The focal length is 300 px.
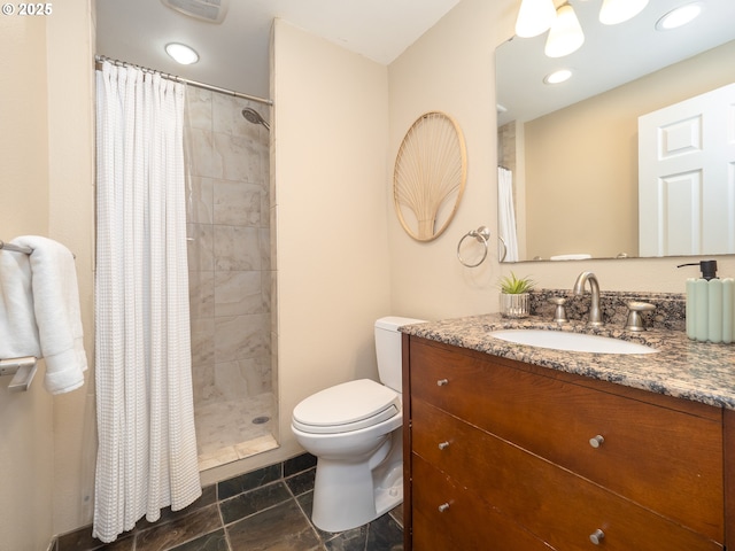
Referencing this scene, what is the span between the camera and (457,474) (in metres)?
0.88

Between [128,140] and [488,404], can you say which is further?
[128,140]

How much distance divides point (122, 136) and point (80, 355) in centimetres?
96

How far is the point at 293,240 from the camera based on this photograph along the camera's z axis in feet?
5.30

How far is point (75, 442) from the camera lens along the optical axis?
45.8 inches

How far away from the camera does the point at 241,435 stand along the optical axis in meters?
1.72

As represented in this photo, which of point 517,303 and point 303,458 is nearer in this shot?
point 517,303

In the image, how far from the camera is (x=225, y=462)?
4.75 ft

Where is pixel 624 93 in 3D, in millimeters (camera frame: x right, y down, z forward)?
(857, -608, 1002)

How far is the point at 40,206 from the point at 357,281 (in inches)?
54.4

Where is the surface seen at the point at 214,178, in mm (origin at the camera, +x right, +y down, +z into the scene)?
(-1151, -729, 2254)

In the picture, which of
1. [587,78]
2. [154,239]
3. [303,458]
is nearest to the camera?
[587,78]

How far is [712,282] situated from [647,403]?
487mm

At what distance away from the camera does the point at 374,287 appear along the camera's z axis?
1.93 metres

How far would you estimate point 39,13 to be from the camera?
107 cm

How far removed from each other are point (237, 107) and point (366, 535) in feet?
9.18

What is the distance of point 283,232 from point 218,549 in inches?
54.3

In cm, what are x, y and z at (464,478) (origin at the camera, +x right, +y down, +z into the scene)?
(28, 58, 85)

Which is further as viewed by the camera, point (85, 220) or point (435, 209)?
point (435, 209)

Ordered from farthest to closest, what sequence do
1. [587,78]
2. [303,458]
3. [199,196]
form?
[199,196] > [303,458] > [587,78]

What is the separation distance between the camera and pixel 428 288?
1708 mm

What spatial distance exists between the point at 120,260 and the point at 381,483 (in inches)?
61.2

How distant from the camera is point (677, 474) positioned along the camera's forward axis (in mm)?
486
